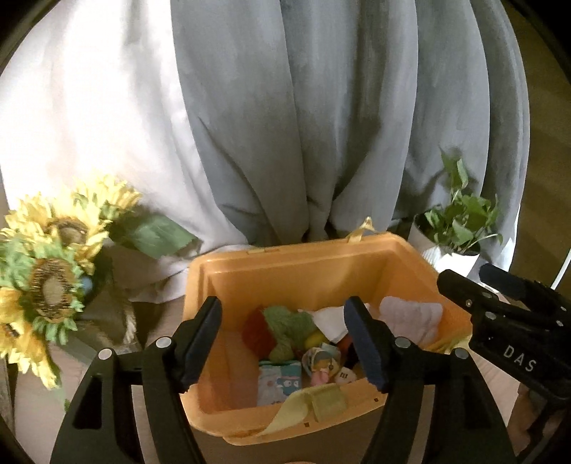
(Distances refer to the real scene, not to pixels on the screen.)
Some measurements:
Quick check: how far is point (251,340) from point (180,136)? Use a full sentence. Point (180,136) lies at a distance from point (251,340) of about 30.0 cm.
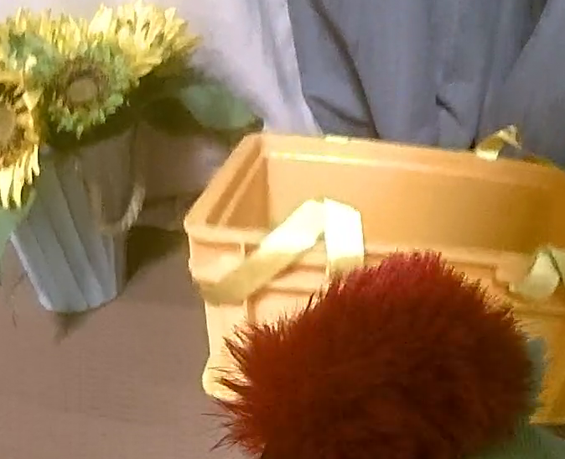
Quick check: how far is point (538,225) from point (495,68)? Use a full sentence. Point (495,68) lies at a distance from point (538,225) of about 16.9 cm.
